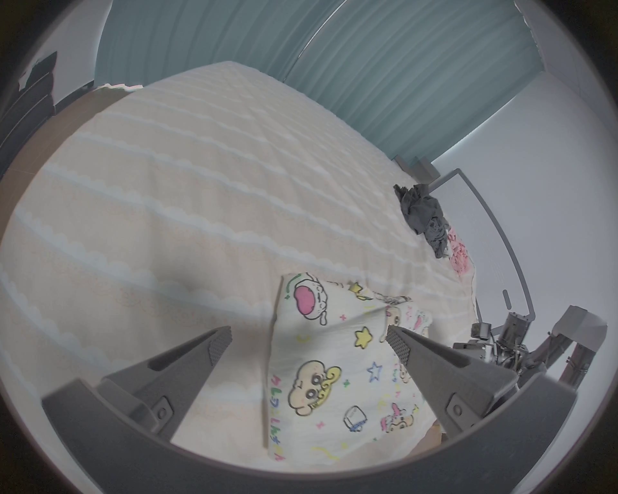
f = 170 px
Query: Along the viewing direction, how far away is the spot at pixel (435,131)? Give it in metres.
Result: 1.189 m
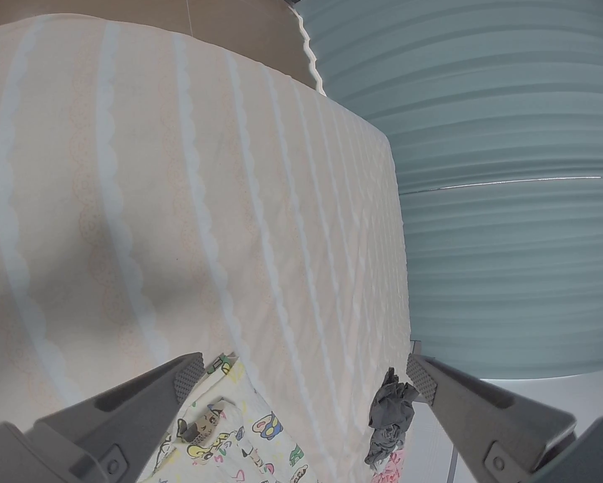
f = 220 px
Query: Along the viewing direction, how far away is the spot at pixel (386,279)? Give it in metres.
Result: 0.748 m
